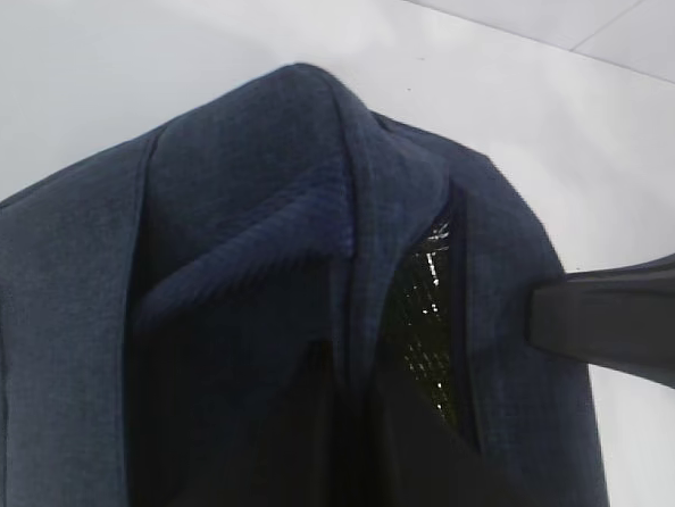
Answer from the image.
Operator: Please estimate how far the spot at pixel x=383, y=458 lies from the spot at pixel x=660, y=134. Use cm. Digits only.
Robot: 64.6
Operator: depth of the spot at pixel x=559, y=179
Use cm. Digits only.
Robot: 50.9
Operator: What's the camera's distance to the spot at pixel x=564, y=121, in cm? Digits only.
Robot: 53.5
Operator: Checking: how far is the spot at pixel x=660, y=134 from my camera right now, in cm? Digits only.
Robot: 60.2
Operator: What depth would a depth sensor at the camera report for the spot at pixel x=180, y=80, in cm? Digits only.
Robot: 35.4
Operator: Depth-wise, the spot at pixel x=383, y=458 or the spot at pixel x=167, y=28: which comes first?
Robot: spot at pixel x=383, y=458
